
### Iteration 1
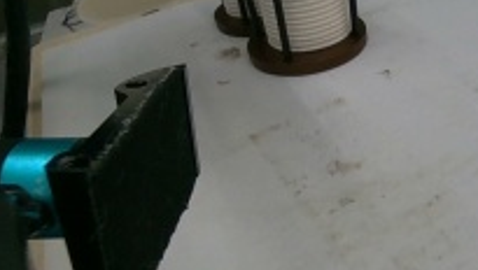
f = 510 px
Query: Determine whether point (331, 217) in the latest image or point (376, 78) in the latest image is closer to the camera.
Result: Point (331, 217) in the latest image.

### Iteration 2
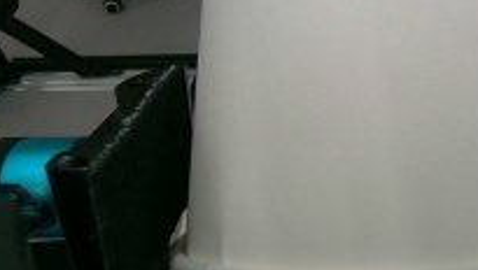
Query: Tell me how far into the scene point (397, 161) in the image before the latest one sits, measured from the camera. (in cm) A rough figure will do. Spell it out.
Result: Thirty centimetres.
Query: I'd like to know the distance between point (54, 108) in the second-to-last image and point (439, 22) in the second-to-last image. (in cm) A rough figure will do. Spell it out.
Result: Thirty-four centimetres.
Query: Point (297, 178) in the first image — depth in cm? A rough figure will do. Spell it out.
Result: Thirty-one centimetres.
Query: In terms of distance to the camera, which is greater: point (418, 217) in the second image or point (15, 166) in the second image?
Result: Point (15, 166) in the second image.
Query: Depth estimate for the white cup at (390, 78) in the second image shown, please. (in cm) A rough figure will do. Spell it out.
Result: Seven centimetres.
